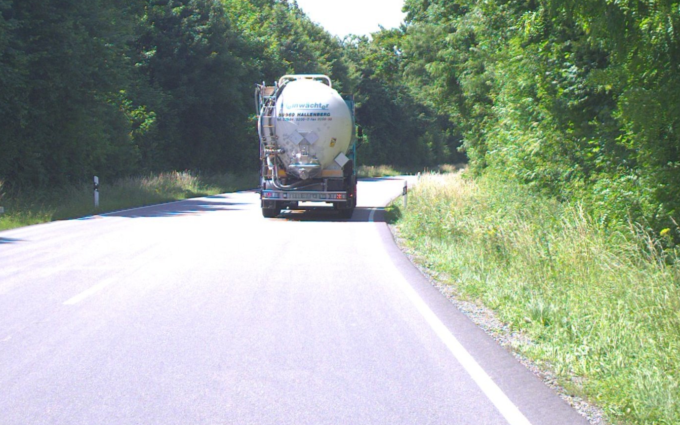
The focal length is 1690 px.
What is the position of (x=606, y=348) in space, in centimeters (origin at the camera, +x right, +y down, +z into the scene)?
(216, 110, 1380)

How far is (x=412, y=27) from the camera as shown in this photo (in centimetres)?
7883

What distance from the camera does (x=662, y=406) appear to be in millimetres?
10764

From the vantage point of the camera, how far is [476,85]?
73.0 meters

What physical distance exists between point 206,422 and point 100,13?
54610 mm

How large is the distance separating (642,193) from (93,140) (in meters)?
42.1

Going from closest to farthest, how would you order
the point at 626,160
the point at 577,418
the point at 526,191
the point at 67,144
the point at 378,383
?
the point at 577,418
the point at 378,383
the point at 626,160
the point at 526,191
the point at 67,144

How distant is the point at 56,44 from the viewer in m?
54.5

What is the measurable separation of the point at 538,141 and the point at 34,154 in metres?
20.7

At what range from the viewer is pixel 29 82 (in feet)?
165

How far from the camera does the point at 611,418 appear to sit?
35.3ft

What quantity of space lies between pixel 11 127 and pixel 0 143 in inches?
35.6

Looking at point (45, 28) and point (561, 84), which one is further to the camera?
point (45, 28)

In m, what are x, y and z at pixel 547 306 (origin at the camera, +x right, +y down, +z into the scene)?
(2.06, 0.93, 16.87)

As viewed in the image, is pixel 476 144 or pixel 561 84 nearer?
pixel 561 84

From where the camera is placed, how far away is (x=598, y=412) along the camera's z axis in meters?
10.9

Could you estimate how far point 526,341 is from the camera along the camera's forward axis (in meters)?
15.6

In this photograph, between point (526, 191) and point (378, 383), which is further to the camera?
point (526, 191)

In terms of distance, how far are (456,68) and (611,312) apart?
54.3 meters

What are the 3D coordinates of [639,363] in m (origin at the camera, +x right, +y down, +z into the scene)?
(2.15, 1.08, 12.20)

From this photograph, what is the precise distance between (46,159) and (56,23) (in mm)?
5167

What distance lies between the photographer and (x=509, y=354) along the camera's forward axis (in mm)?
13795

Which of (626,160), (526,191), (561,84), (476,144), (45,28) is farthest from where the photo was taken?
(476,144)
